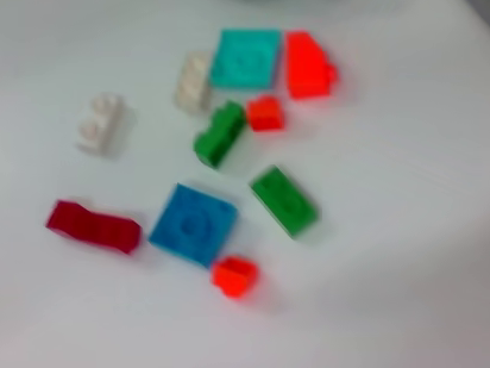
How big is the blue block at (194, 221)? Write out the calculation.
Real size ≈ 3.0 cm
Edges: (179, 255), (207, 196)
Size in the image = √((207 − 179)² + (255 − 196)²) = 65 px
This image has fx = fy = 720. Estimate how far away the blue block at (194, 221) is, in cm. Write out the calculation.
Depth = focal length × real size ÷ size in the image = 720 × 3.0 ÷ 65 = 33.2 cm
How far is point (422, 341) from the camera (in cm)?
28.7
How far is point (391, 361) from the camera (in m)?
0.29
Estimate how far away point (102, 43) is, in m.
0.42
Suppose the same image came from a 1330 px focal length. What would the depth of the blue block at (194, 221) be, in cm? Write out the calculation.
Depth = focal length × real size ÷ size in the image = 1330 × 3.0 ÷ 65 = 61.4 cm
